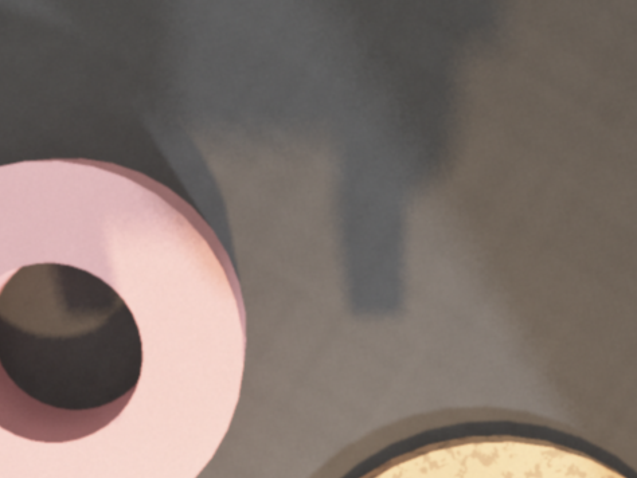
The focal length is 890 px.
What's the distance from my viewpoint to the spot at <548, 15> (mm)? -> 169mm
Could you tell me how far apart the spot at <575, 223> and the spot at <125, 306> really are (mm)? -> 88mm
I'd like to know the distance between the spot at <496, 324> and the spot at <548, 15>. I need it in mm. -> 60mm
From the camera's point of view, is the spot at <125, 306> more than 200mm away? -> no
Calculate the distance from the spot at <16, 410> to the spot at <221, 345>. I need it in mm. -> 42mm
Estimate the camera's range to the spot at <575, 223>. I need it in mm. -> 174mm
